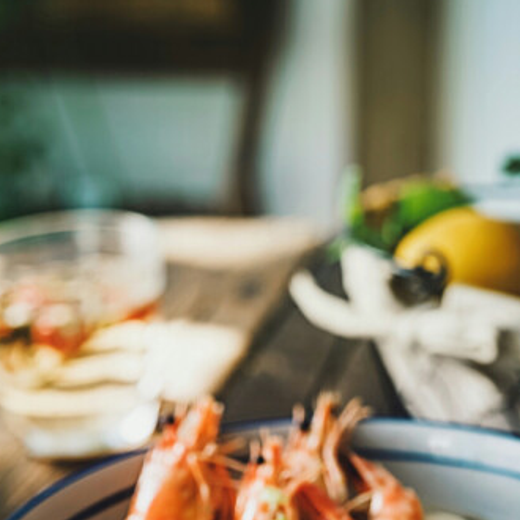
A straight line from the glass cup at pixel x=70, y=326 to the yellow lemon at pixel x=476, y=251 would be 17.4 centimetres long.
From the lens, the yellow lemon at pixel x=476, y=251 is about 61.4 centimetres away.
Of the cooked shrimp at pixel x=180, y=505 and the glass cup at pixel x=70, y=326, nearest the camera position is the cooked shrimp.
